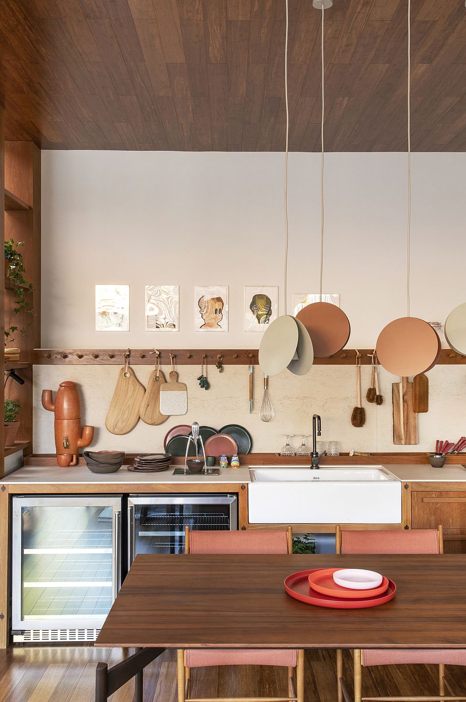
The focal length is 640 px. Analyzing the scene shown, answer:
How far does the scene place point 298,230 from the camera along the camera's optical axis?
4672mm

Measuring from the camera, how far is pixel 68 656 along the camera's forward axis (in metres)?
3.56

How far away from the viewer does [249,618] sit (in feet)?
6.85

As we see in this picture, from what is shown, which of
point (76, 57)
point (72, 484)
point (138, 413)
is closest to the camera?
point (76, 57)

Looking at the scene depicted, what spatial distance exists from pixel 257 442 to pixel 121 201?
1981mm

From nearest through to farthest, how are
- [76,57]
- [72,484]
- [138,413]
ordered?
[76,57], [72,484], [138,413]

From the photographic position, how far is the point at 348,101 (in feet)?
12.2

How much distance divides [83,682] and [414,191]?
3.81 metres

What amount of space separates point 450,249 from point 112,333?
8.28 ft

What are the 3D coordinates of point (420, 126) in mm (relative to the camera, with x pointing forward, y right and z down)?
(4146, 1200, -1437)

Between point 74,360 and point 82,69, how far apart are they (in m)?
1.98

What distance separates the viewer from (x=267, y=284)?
4.66 m

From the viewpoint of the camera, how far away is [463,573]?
8.46 ft

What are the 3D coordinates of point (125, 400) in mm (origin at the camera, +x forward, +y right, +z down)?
(4530, -759, 351)

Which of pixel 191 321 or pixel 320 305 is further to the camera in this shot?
pixel 191 321

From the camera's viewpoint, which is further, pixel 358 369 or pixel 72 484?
pixel 358 369

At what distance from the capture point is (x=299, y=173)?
184 inches

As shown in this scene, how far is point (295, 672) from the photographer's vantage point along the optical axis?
130 inches

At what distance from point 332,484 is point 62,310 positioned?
7.42 ft

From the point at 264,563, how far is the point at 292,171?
2976 millimetres

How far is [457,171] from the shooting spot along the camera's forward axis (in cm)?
470

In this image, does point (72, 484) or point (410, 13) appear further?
point (72, 484)

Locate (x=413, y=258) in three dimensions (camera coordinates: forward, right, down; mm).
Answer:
(4696, 1312, -674)
